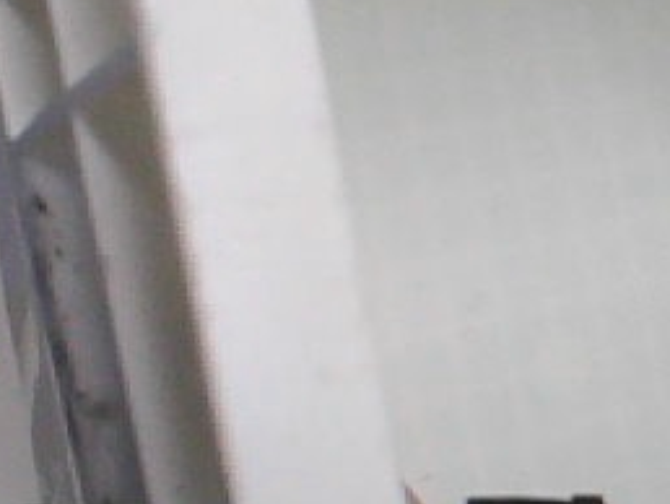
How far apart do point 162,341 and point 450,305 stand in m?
0.266

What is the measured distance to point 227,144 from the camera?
96 millimetres

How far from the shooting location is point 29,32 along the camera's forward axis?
0.144 m

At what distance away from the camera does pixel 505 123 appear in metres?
0.377

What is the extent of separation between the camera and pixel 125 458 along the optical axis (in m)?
0.119

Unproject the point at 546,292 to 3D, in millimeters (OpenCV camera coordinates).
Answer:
(63, 12, 379)

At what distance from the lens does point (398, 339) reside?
1.175 ft

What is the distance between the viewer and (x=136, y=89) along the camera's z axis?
0.102 metres

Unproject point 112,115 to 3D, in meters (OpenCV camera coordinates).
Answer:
(-0.019, -0.012, 0.112)

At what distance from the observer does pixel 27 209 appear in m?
0.160

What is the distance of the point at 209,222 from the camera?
9.4 centimetres

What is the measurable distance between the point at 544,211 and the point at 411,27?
6.7 cm

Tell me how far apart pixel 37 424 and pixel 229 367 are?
12.8cm

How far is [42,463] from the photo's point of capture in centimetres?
21.9

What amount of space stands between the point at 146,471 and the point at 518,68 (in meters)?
0.289

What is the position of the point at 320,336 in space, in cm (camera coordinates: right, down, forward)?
(-0.1, 0.6, 9.5)
